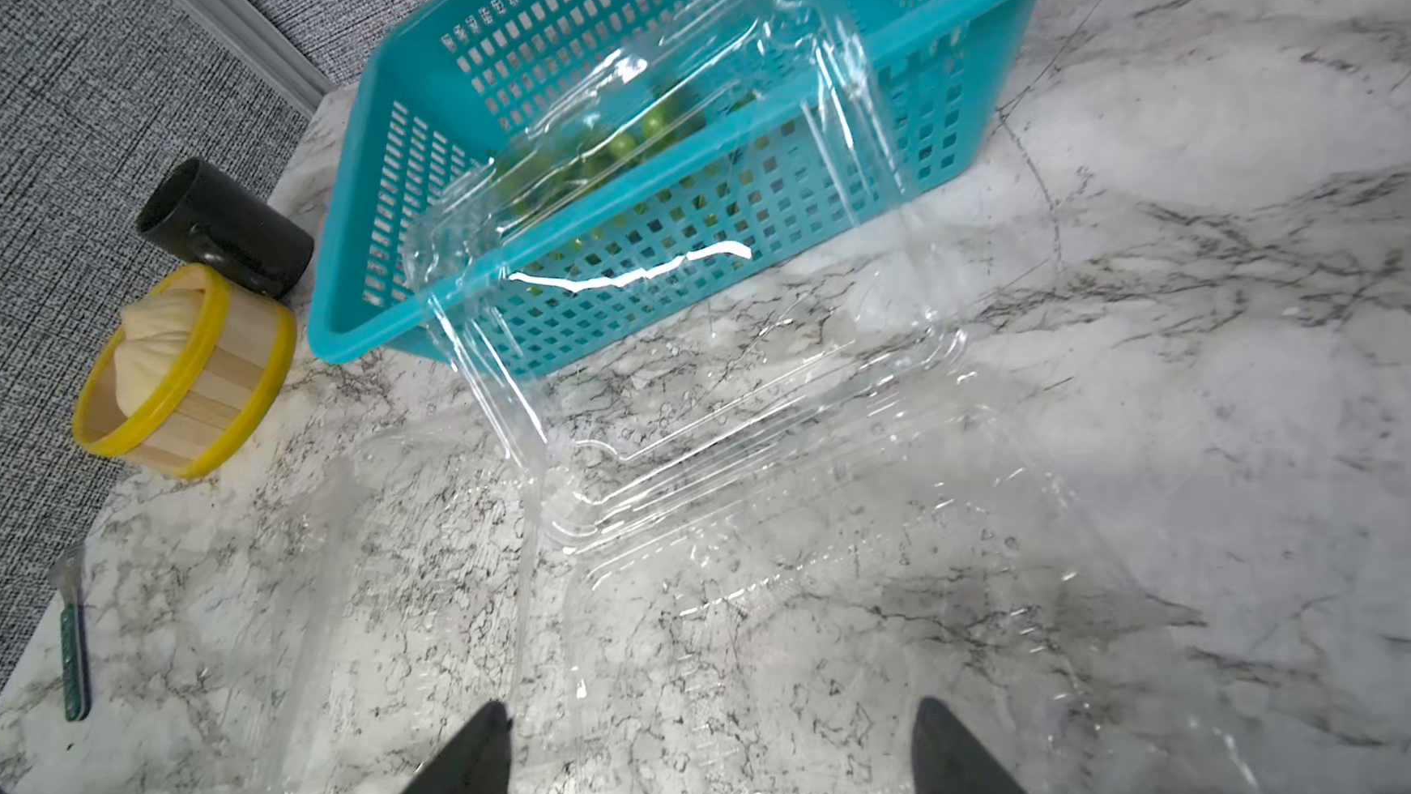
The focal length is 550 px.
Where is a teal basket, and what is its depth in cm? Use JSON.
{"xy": [522, 24], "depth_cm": 36.1}
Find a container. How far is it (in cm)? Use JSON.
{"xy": [215, 395], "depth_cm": 43.5}
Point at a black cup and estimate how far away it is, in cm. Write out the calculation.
Location: (204, 220)
Edge pixels: (206, 264), (253, 195)
Size in pixels = √((253 - 206)² + (264 - 195)²) = 83 px
True size ≈ 7.0 cm
Distance = focal length × true size / size in pixels = 550 × 7.0 / 83 = 46.4 cm
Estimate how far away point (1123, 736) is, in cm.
17.2
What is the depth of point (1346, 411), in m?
0.182
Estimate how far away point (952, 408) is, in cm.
23.4
